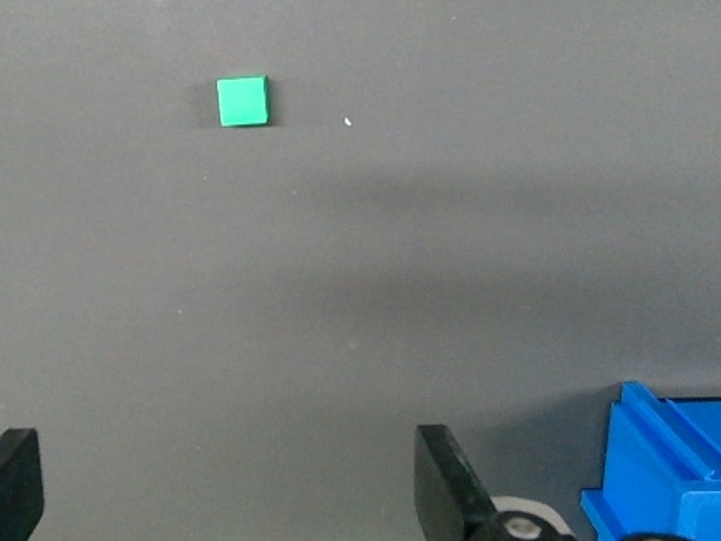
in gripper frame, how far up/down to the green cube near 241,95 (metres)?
Move 0.134 m up.
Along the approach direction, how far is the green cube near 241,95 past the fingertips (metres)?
Looks like 0.352 m.
